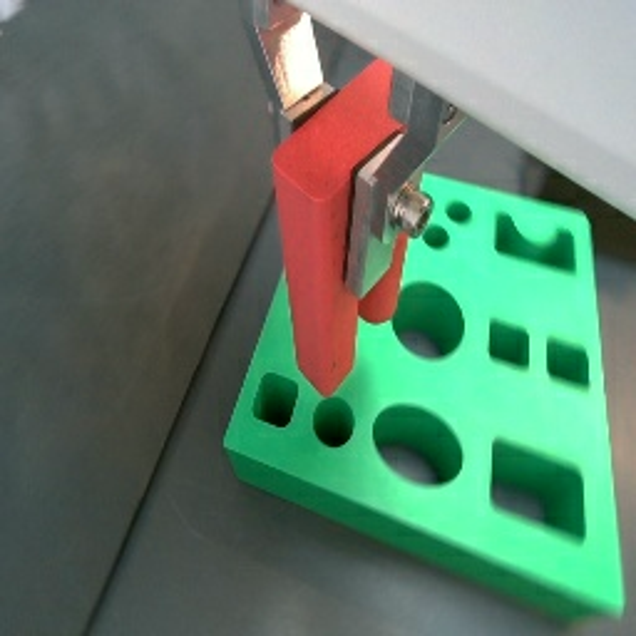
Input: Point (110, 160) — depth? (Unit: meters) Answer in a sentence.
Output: Measured from the camera, point (110, 160) is 0.287 metres away.
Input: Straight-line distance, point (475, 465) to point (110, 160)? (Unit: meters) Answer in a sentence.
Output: Point (110, 160) lies at a distance from point (475, 465) of about 0.298 metres.
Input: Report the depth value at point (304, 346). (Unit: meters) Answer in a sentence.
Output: The distance between the lens and point (304, 346) is 0.178 metres.
